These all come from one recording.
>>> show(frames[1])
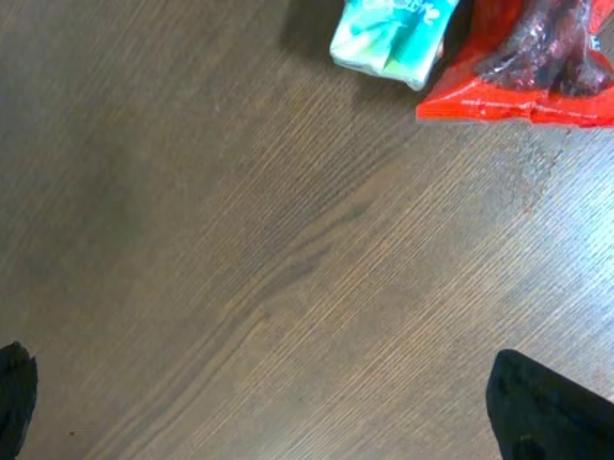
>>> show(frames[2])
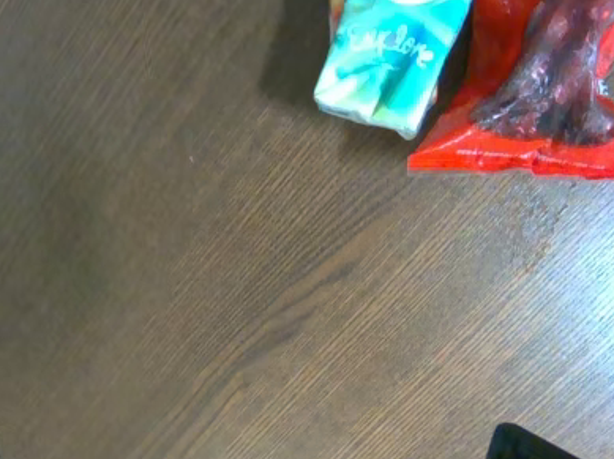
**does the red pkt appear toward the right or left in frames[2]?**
Right.

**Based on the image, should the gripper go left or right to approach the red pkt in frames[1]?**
Right.

